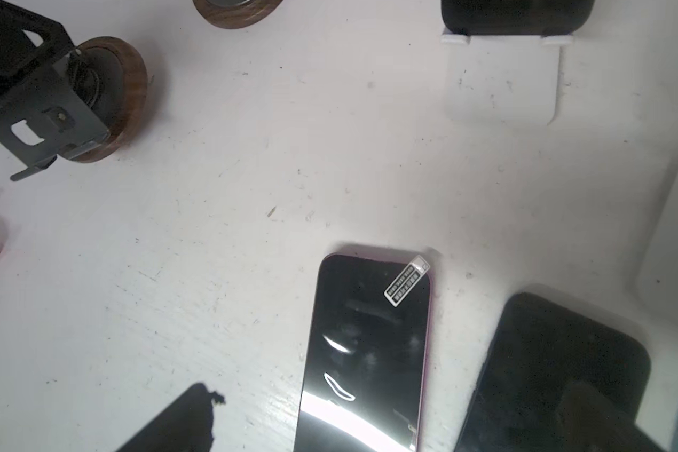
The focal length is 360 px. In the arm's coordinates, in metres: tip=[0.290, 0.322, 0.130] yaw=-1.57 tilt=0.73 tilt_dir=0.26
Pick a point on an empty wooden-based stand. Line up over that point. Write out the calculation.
Empty wooden-based stand: at (114, 96)
Going straight down, the gripper lands at: (438, 342)
Offset right in the image ≈ -0.225 m
Offset up in the image ≈ 0.153 m
Image right, in the arm's axes = (cos(yaw), sin(yaw)) = (cos(-1.57), sin(-1.57)) = (0.001, -1.000)
Image up, in the arm's axes = (-sin(yaw), cos(yaw)) = (1.000, 0.001)
Move = offset right × image right + offset up × image up = -0.225 × (0.001, -1.000) + 0.153 × (1.000, 0.001) = (0.153, 0.225) m
New position = tip + move = (0.290, 0.322) + (0.153, 0.225) = (0.443, 0.547) m
Distance to move = √(0.153² + 0.225²) = 0.272 m
Lined up to begin with (within 0.02 m)? 0.272 ≥ 0.02, so no
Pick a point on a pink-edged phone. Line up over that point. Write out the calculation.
Pink-edged phone: at (363, 379)
Going straight down, the gripper lands at: (438, 342)
Offset right in the image ≈ -0.043 m
Offset up in the image ≈ -0.020 m
Image right, in the arm's axes = (cos(yaw), sin(yaw)) = (cos(-1.57), sin(-1.57)) = (0.001, -1.000)
Image up, in the arm's axes = (-sin(yaw), cos(yaw)) = (1.000, 0.001)
Move = offset right × image right + offset up × image up = -0.043 × (0.001, -1.000) + (-0.020) × (1.000, 0.001) = (-0.020, 0.043) m
New position = tip + move = (0.290, 0.322) + (-0.020, 0.043) = (0.270, 0.365) m
Distance to move = √((-0.020)² + 0.043²) = 0.047 m
Lined up to begin with (within 0.02 m)? 0.047 ≥ 0.02, so no
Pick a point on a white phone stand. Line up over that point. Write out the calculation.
White phone stand: at (502, 74)
Going straight down, the gripper lands at: (438, 342)
Offset right in the image ≈ 0.044 m
Offset up in the image ≈ 0.148 m
Image right, in the arm's axes = (cos(yaw), sin(yaw)) = (cos(-1.57), sin(-1.57)) = (0.001, -1.000)
Image up, in the arm's axes = (-sin(yaw), cos(yaw)) = (1.000, 0.001)
Move = offset right × image right + offset up × image up = 0.044 × (0.001, -1.000) + 0.148 × (1.000, 0.001) = (0.148, -0.044) m
New position = tip + move = (0.290, 0.322) + (0.148, -0.044) = (0.438, 0.278) m
Distance to move = √(0.148² + (-0.044)²) = 0.154 m
Lined up to begin with (within 0.02 m)? 0.154 ≥ 0.02, so no
